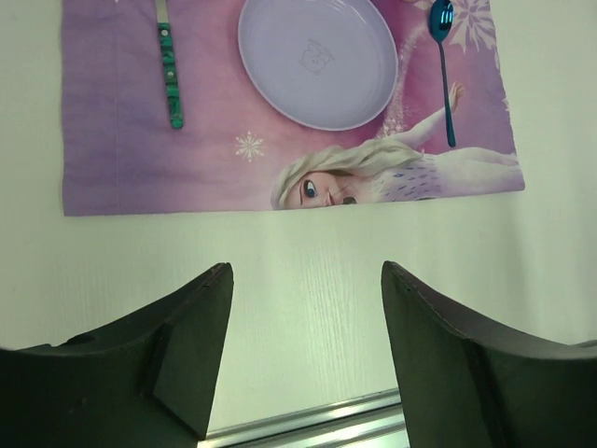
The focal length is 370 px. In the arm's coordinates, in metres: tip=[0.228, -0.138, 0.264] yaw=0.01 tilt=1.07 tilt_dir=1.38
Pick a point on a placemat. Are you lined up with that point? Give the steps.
Placemat: pixel (239, 156)
Where the gripper would land if lowered vertically: (229, 280)
Gap right in the picture ≈ 0.006 m
Gap up in the picture ≈ 0.135 m
Picture right, in the arm's axes = (cos(yaw), sin(yaw)) = (cos(0.01), sin(0.01)) = (1.000, 0.010)
Picture up, in the arm's axes = (-sin(yaw), cos(yaw)) = (-0.010, 1.000)
Move = gap right * picture right + gap up * picture up = 0.006 * (1.000, 0.010) + 0.135 * (-0.010, 1.000) = (0.005, 0.135) m
Goal = tip + move = (0.228, -0.138) + (0.005, 0.135) = (0.233, -0.003) m
Length of the move = sqrt(0.005^2 + 0.135^2) = 0.135 m
Lined up (within 0.02 m)? 0.135 >= 0.02, so no
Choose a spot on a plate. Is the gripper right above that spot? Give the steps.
Plate: pixel (320, 58)
Where the gripper would land if lowered vertically: (229, 280)
Gap right in the picture ≈ 0.100 m
Gap up in the picture ≈ 0.268 m
Picture right, in the arm's axes = (cos(yaw), sin(yaw)) = (cos(0.01), sin(0.01)) = (1.000, 0.010)
Picture up, in the arm's axes = (-sin(yaw), cos(yaw)) = (-0.010, 1.000)
Move = gap right * picture right + gap up * picture up = 0.100 * (1.000, 0.010) + 0.268 * (-0.010, 1.000) = (0.097, 0.269) m
Goal = tip + move = (0.228, -0.138) + (0.097, 0.269) = (0.325, 0.131) m
Length of the move = sqrt(0.097^2 + 0.269^2) = 0.286 m
Lined up (within 0.02 m)? 0.286 >= 0.02, so no
